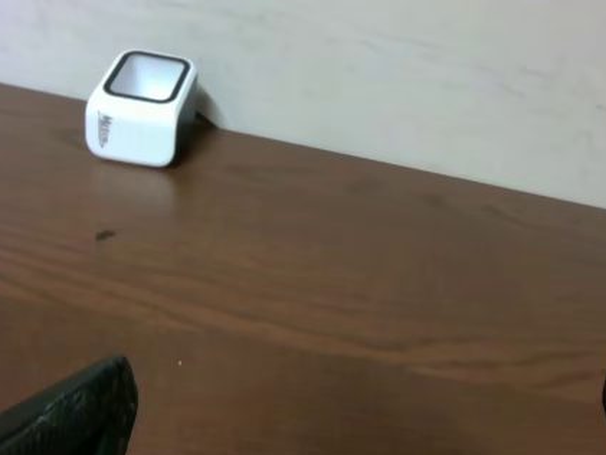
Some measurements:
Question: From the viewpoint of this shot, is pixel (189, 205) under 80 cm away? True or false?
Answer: true

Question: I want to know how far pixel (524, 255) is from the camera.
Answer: around 46.1 cm

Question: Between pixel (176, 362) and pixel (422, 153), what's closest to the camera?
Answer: pixel (176, 362)

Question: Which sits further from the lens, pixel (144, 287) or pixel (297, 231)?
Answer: pixel (297, 231)

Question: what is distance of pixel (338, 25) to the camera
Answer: around 53.6 cm

